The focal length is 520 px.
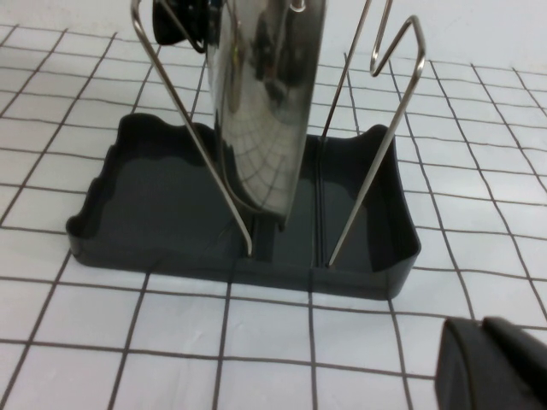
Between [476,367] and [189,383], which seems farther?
[189,383]

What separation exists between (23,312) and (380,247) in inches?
8.96

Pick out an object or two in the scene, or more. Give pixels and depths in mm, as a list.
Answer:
- lid [261, 112]: 214 mm
- rack [172, 225]: 355 mm

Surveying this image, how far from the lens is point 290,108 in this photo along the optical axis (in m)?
0.210

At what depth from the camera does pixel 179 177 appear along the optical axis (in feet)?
1.293

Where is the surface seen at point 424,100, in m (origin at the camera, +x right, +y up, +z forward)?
(0.156, 0.120, 0.536)

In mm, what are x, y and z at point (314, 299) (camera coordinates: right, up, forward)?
(26, -52, 322)

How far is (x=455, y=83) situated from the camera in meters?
0.575

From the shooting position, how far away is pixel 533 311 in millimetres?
341

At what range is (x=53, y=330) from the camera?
283 mm

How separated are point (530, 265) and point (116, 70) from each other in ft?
1.309

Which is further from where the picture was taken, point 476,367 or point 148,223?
point 148,223

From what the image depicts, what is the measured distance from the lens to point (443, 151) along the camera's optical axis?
470mm

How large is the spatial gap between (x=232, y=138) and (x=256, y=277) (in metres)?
0.111

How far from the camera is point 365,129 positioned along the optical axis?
482 mm

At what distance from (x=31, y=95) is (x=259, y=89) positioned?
32.4 centimetres

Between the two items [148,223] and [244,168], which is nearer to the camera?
[244,168]

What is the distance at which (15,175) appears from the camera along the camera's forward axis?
1.220ft
